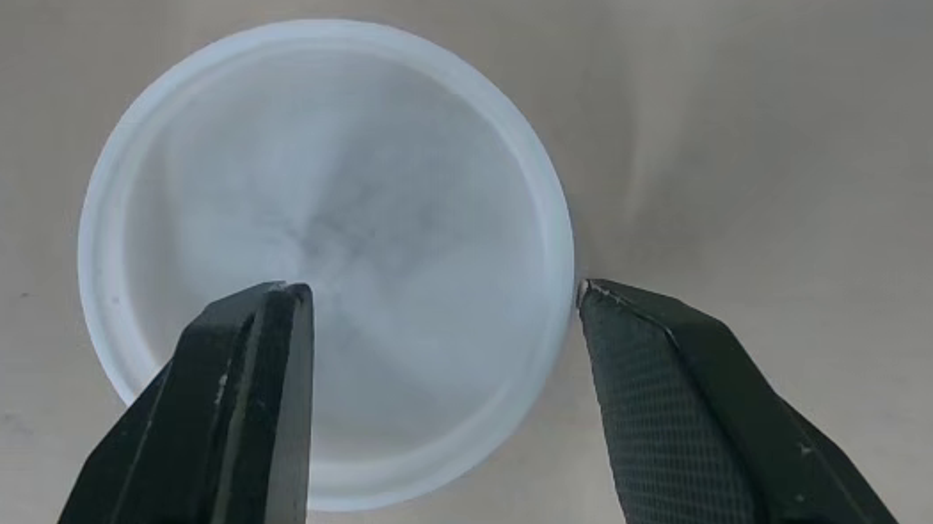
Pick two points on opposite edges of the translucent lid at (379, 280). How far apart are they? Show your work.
Physical span ≈ 7.3 cm
Opposite edges: (116, 128), (545, 376)
Span in the image = √((545 - 116)² + (376 - 128)²) = 496 px
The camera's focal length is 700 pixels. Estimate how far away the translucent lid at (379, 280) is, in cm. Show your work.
Distance from the camera = focal length · physical span / span in the image = 700 · 7.3 / 496 = 10.3 cm
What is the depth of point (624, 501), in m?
0.087
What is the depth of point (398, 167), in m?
0.104
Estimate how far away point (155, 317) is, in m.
0.107
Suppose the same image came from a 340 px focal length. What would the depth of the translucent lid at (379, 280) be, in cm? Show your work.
Distance from the camera = focal length · physical span / span in the image = 340 · 7.3 / 496 = 5.0 cm
